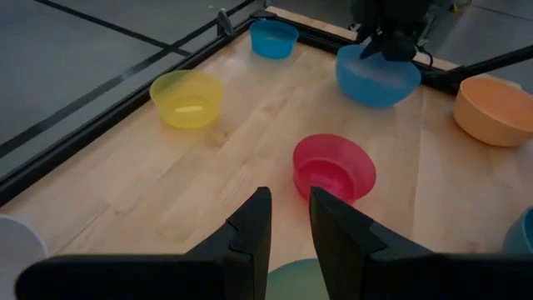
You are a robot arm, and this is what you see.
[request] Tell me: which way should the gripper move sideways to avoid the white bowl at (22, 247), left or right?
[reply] right
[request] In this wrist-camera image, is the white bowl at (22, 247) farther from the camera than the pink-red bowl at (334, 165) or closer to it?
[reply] closer
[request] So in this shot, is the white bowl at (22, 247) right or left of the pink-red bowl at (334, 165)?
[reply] left
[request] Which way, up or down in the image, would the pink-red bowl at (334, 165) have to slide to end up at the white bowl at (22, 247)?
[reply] down
